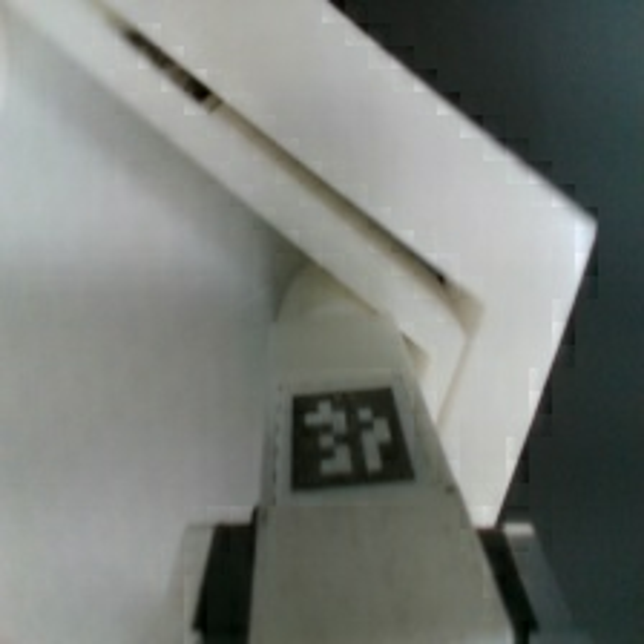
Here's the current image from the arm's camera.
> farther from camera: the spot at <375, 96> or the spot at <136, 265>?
The spot at <136, 265>
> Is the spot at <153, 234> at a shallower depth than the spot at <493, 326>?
No
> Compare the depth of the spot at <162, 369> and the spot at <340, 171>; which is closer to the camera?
The spot at <340, 171>
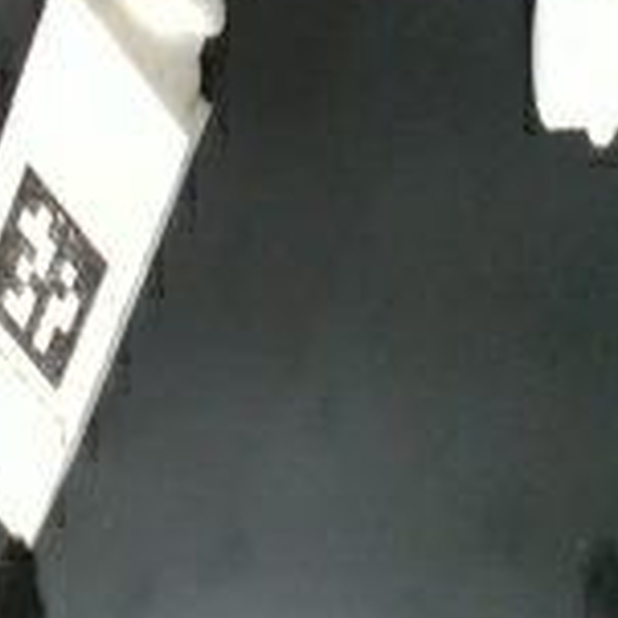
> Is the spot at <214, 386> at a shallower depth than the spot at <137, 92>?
No
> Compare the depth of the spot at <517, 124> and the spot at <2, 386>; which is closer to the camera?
The spot at <2, 386>
